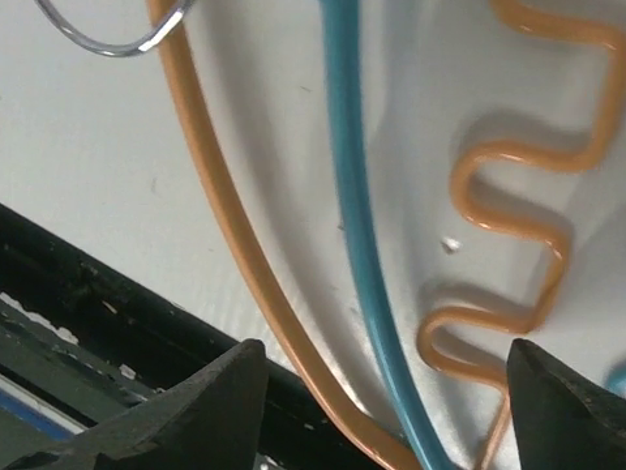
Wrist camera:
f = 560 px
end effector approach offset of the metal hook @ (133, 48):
3 inches
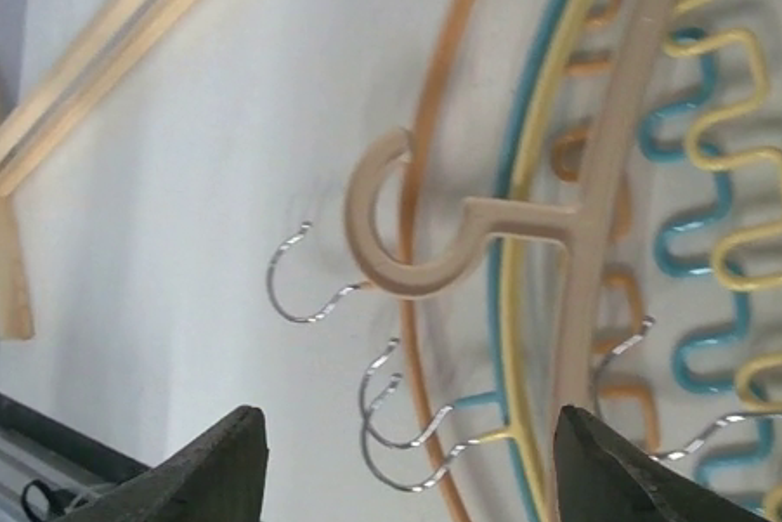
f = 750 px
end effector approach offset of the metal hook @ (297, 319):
7 inches
